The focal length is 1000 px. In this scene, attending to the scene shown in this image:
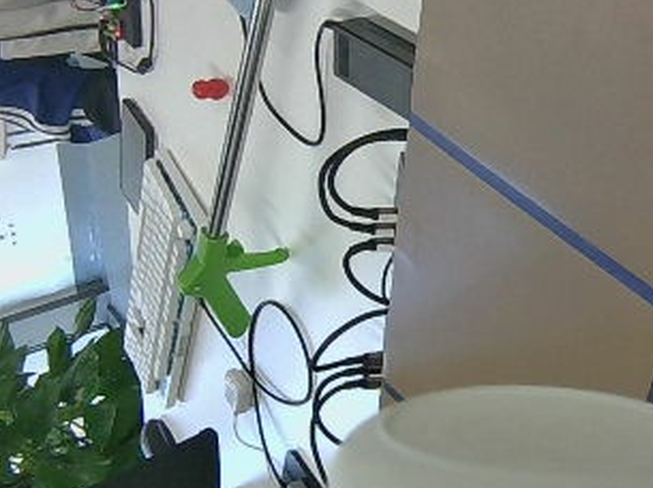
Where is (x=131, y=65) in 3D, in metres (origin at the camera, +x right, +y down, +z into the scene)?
(-0.232, -0.215, 1.245)

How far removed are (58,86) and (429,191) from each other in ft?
3.572

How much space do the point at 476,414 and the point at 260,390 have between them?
109.6 centimetres

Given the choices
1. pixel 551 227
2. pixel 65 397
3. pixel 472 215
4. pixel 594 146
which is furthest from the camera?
pixel 65 397

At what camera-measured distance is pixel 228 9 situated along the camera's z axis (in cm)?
99.6

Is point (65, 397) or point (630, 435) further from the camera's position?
point (65, 397)

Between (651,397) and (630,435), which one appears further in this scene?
(651,397)

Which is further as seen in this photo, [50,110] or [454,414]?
[50,110]

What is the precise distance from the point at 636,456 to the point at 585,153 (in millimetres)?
427

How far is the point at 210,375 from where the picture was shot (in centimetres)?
134.7

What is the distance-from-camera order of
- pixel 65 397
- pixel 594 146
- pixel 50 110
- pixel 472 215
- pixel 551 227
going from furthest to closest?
pixel 65 397, pixel 50 110, pixel 472 215, pixel 551 227, pixel 594 146

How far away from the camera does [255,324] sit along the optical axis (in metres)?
1.172

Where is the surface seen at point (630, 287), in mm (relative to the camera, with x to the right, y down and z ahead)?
(166, 24, 529)

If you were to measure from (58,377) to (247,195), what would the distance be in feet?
6.734

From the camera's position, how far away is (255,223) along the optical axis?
1.090 m

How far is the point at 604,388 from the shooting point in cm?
57.2

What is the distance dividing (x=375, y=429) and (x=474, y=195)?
1.654ft

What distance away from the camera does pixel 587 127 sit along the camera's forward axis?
0.523m

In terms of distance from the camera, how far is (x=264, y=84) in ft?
3.237

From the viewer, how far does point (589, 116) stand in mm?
520

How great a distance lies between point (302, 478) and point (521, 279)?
2.070 feet

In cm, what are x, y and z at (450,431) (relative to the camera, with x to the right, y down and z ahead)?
(1.7, 2.5, 13.2)

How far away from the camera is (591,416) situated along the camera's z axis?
0.137m
